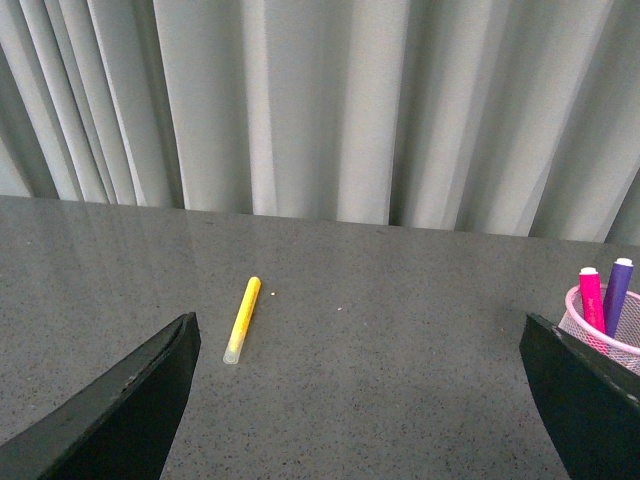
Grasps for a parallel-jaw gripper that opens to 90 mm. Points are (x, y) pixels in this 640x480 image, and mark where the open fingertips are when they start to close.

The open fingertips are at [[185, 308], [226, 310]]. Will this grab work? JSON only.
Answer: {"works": false, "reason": "misses"}

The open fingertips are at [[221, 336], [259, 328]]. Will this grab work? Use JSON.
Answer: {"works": true}

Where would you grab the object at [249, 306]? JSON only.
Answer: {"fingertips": [[231, 315], [261, 318]]}

